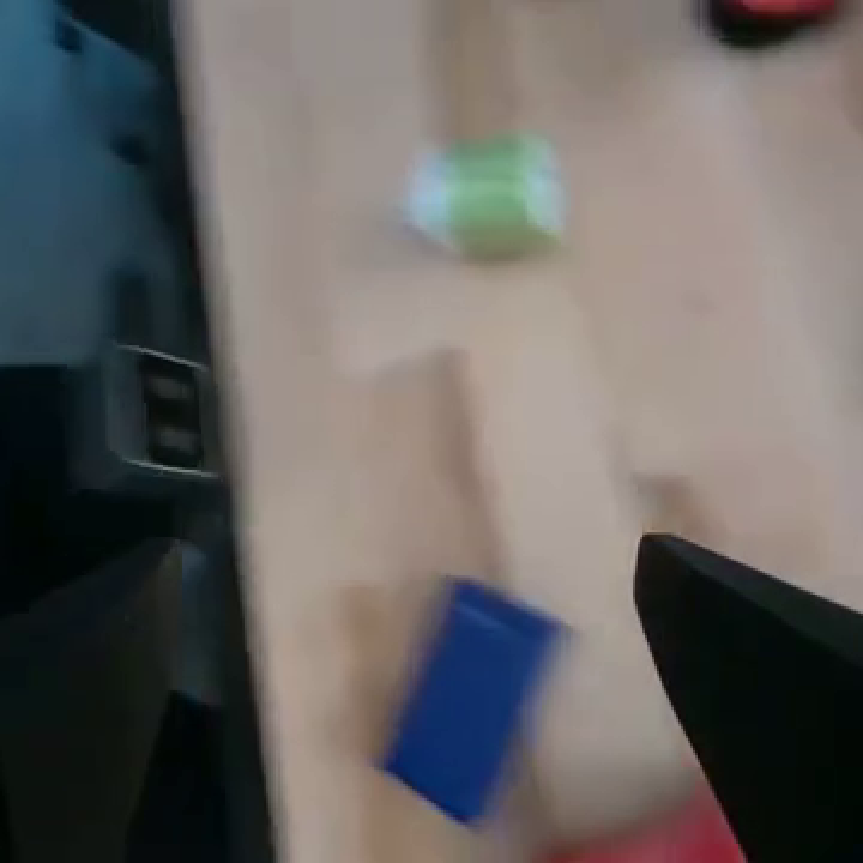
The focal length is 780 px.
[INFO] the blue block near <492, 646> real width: 3.3 cm
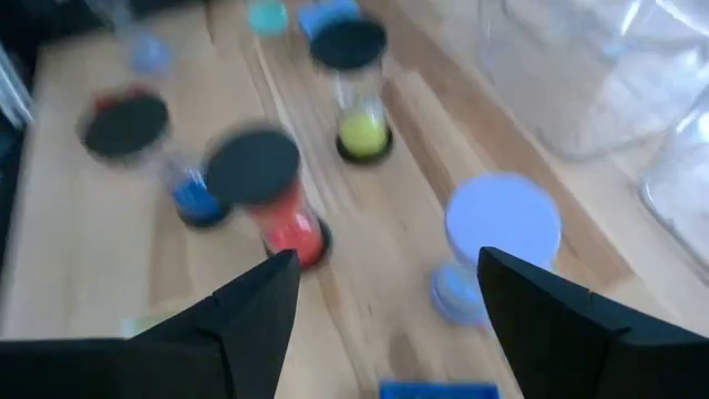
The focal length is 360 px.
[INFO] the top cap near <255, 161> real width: 4.4 cm
